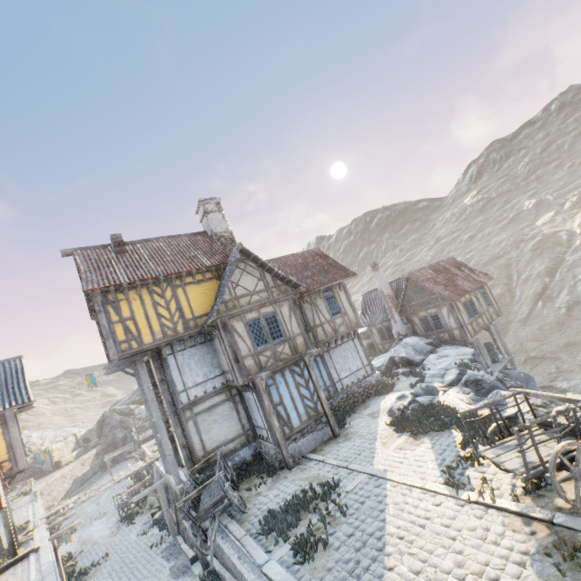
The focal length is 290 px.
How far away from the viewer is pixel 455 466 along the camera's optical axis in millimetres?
8281

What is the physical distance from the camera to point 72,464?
37219mm

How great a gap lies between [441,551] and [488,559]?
2.83ft

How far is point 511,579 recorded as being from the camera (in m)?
4.93

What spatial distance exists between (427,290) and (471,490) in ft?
54.8

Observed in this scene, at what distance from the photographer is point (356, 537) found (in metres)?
7.16

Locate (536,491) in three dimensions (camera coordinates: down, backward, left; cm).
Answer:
(445, -642, -543)

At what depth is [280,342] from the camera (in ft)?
45.6

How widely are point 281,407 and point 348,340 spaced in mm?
6371

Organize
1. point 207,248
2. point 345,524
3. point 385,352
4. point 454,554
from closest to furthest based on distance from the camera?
point 454,554, point 345,524, point 207,248, point 385,352

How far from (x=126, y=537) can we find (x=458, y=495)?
22.6 metres

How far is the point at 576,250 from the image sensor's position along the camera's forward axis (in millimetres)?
41750

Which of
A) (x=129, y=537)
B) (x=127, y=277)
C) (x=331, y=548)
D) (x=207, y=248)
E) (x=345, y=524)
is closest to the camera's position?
(x=331, y=548)

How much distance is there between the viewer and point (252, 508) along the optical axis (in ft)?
33.8

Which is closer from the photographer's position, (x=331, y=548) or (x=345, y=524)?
(x=331, y=548)

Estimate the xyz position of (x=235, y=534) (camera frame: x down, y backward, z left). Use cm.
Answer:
(753, -898, 170)

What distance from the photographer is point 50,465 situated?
38.4 metres

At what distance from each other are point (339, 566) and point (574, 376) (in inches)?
1331

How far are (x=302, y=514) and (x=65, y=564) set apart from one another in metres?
21.2

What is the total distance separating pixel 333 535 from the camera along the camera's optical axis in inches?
297

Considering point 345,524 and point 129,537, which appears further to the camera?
point 129,537

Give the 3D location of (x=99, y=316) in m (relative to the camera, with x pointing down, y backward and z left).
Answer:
(1.09, -12.22, 8.04)

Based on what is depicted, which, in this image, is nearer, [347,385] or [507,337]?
[347,385]
